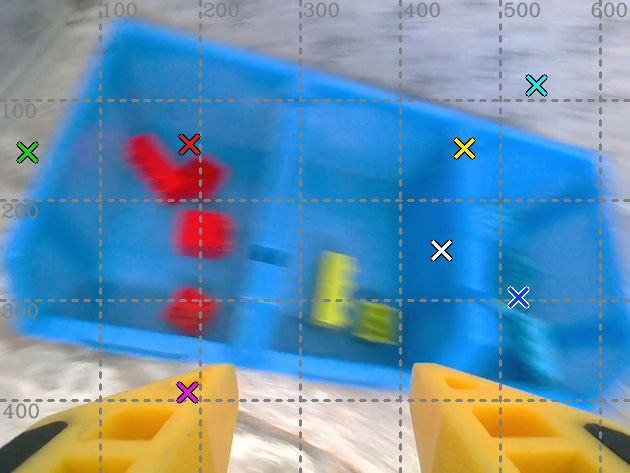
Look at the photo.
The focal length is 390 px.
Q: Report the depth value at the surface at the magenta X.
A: 7.4 centimetres
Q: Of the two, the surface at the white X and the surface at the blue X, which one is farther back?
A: the surface at the blue X
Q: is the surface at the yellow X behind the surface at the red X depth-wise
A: nope
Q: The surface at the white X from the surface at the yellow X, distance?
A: 9.6 centimetres
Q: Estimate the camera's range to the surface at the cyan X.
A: 42.5 centimetres
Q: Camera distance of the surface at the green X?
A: 36.2 centimetres
